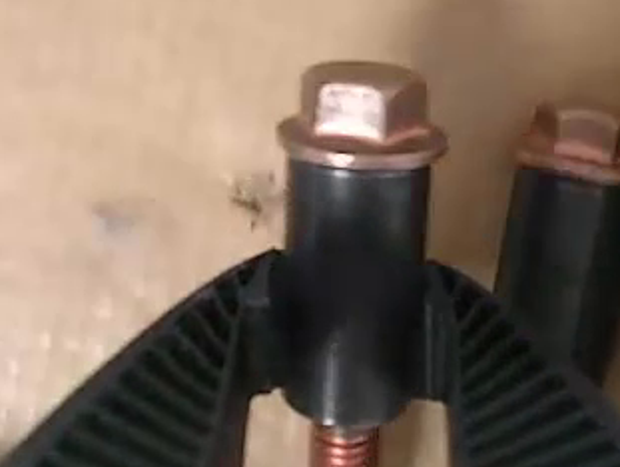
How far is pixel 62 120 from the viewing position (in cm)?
14.6

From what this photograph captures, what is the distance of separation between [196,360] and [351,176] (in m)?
0.027

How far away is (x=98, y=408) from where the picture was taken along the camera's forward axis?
0.098m

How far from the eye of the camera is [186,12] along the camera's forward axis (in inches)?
5.55

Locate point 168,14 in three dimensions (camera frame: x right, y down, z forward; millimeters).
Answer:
(-22, -34, 141)

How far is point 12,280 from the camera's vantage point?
5.91 inches

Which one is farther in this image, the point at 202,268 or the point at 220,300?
the point at 202,268

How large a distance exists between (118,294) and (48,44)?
4.1cm

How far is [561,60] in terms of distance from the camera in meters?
0.136

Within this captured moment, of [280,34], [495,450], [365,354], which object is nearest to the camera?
[495,450]

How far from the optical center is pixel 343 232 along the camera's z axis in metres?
0.107

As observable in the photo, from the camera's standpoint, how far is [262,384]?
117 millimetres

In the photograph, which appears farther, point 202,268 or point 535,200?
point 202,268

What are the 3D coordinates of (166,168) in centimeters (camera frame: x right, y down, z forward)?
(-2.3, -1.0, 14.5)

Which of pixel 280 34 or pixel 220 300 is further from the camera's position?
pixel 280 34

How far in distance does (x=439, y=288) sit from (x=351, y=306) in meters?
0.014

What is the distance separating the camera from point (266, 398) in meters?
0.148

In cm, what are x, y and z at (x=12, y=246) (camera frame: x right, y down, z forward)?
(-4.7, 0.2, 14.9)

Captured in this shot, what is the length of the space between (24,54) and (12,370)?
0.050m

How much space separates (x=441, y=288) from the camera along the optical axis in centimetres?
11.8

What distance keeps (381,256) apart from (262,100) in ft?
0.145

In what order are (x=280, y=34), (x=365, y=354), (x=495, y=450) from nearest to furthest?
(x=495, y=450)
(x=365, y=354)
(x=280, y=34)
